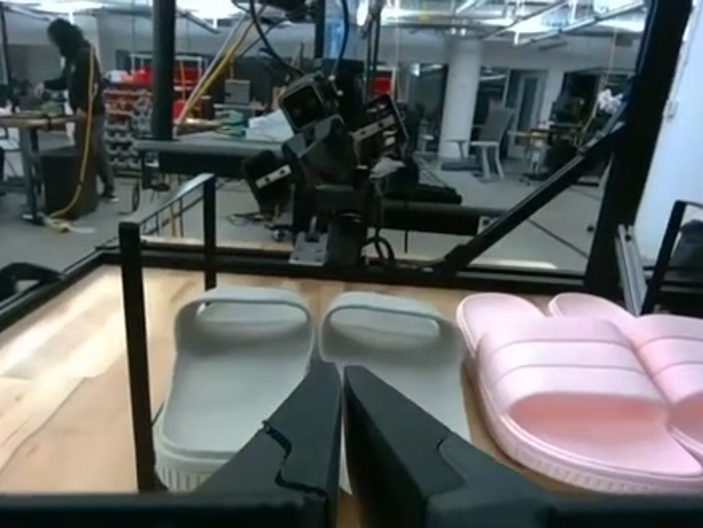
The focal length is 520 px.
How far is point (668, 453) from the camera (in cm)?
29.9
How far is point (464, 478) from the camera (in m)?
0.061
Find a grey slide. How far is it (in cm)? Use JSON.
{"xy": [245, 327], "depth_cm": 39.1}
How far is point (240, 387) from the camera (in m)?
0.339
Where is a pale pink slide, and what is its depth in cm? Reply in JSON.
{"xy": [573, 403], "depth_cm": 31.3}
